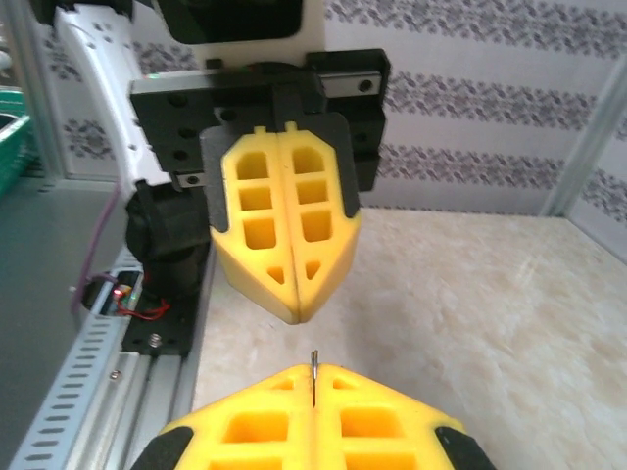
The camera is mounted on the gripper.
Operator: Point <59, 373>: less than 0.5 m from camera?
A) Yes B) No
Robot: A)
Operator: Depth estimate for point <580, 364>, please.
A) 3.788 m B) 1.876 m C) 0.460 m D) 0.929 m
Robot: C)
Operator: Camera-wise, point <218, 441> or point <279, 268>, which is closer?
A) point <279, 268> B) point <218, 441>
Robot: B)
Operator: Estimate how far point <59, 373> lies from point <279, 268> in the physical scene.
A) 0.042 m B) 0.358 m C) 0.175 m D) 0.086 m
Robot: B)
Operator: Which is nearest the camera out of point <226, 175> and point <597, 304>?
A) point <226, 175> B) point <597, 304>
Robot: A)
